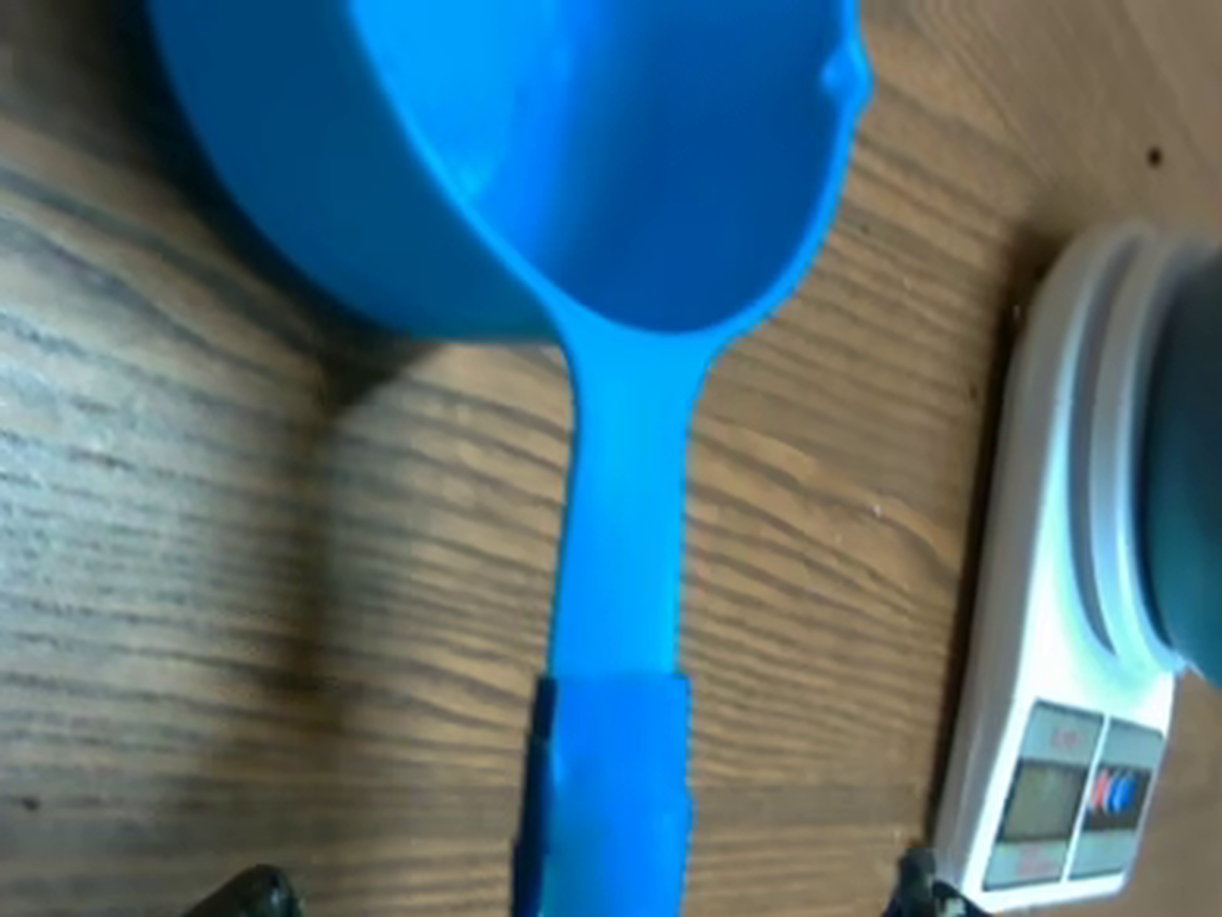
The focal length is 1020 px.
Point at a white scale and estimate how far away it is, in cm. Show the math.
Location: (1073, 665)
Edge pixels: (1031, 907), (1142, 226)
Span in the image = √((1142 − 1031)² + (907 − 226)²) = 690 px
Real span ≈ 20.7 cm
Distance = focal length × real span ÷ span in the image = 1020 × 20.7 ÷ 690 = 30.6 cm
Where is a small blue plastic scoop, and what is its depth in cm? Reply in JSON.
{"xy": [531, 169], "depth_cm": 15.8}
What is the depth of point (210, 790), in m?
0.129
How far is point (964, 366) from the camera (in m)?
0.282
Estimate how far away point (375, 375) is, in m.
0.143
